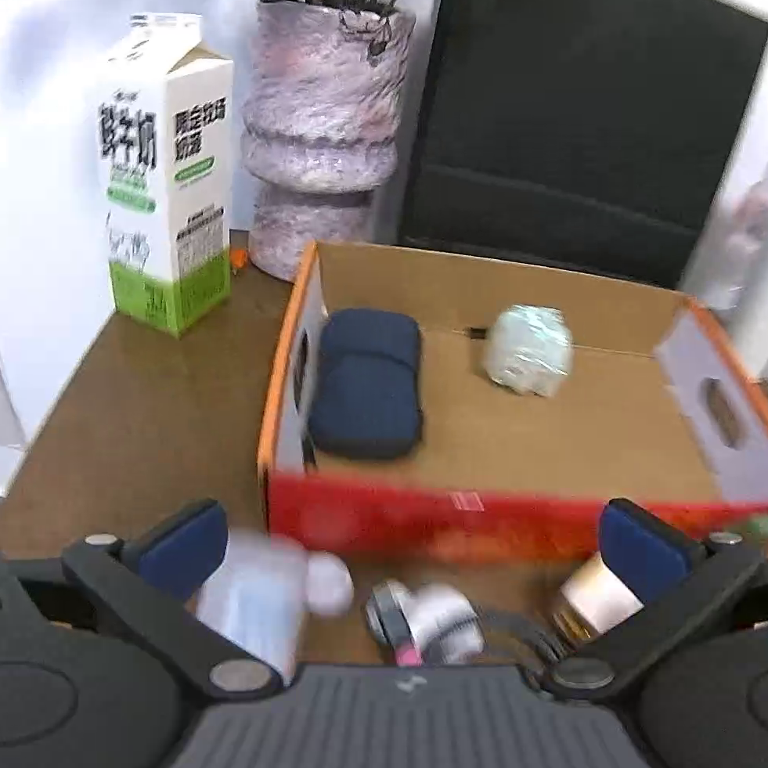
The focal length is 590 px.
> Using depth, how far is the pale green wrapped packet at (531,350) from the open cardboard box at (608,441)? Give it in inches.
4 in
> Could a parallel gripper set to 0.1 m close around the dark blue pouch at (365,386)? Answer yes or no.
Yes
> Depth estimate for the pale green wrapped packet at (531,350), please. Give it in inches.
16 in
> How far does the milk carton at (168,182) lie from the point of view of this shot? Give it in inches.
13 in
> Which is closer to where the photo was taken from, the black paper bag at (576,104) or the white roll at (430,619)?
The white roll
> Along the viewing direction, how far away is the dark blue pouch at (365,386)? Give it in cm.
37 cm
